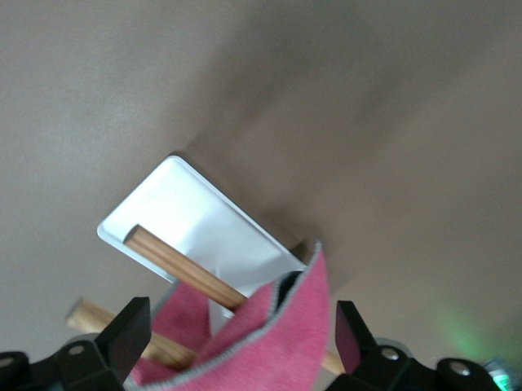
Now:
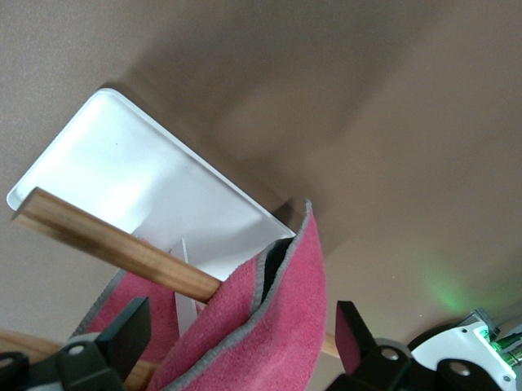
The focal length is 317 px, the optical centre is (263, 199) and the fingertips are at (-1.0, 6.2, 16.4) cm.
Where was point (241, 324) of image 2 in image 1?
[258, 328]
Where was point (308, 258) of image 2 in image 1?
[314, 287]
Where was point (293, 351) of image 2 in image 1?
[298, 359]
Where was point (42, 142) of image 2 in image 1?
[125, 191]
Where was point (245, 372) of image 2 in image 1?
[261, 364]
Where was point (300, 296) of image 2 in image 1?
[306, 316]
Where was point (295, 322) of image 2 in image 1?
[301, 336]
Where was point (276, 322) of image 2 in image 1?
[286, 332]
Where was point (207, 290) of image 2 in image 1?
[236, 301]
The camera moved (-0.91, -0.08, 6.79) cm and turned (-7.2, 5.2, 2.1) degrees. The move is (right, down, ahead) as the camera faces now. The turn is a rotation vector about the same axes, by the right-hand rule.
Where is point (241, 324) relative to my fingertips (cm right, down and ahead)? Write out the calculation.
Same point in image 1: (258, 328)
Lens distortion: small
Corrected for the turn = (258, 328) rotated by (7.2, -5.2, -2.1) degrees = (234, 285)
Shift in y = 285 - 324 = -39 px
Pixels from centre = 285 - 199 = 86 px
Depth = (focal length * move down - pixels from centre * move ahead) / shift = (317 * (-0.08) - 86 * 6.79) / (-39) = (-25.36 - 583.94) / (-39) = -609.3 / (-39) = 15.6 cm
Right of the camera = (x - centre x) * depth / focal length = (241 - 263) * 15.6 / 317 = -1.1 cm
Down from the camera = (y - centre y) * depth / focal length = (324 - 199) * 15.6 / 317 = 6.2 cm
Offset = (right, down, depth) - fingertips = (-1.1, 6.2, 15.6) - (-1.0, 6.2, 16.4) = (-0.1, 0.0, -0.8) cm
If I closed now, would that point be between the fingertips? yes
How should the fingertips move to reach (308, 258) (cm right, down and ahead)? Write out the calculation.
Same point in image 1: (314, 287)
Lens distortion: small
Corrected for the turn = (314, 287) rotated by (7.2, -5.2, -2.1) degrees = (286, 243)
Shift in x = 286 - 308 = -22 px
Pixels from centre = 286 - 263 = 23 px
Depth = (focal length * move right - pixels from centre * move ahead) / shift = (317 * (-0.91) - 23 * 6.79) / (-22) = (-288.47 - 156.17) / (-22) = -444.64 / (-22) = 20.2 cm
Right of the camera = (x - centre x) * depth / focal length = (308 - 263) * 20.2 / 317 = 2.9 cm
Down from the camera = (y - centre y) * depth / focal length = (258 - 199) * 20.2 / 317 = 3.8 cm
Offset = (right, down, depth) - fingertips = (2.9, 3.8, 20.2) - (-1.0, 6.2, 16.4) = (3.9, -2.4, 3.8) cm
If I closed now, would that point be between the fingertips? no
